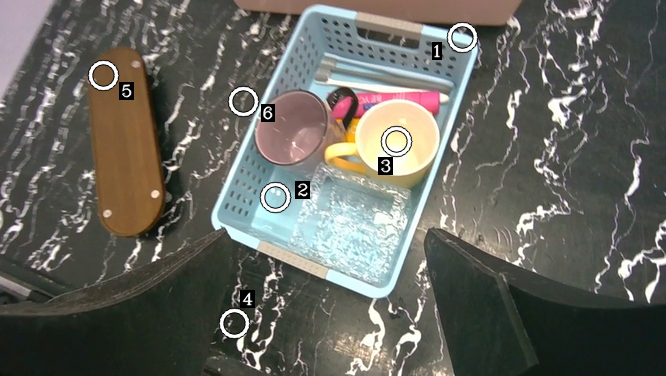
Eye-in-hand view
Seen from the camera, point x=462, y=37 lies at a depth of 37 centimeters.
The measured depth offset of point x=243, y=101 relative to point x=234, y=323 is 7 centimeters.
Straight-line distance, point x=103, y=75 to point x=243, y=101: 24 centimeters.
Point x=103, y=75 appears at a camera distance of 53 centimeters.
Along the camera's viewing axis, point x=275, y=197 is 45 centimeters out.
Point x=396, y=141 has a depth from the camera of 37 centimeters.
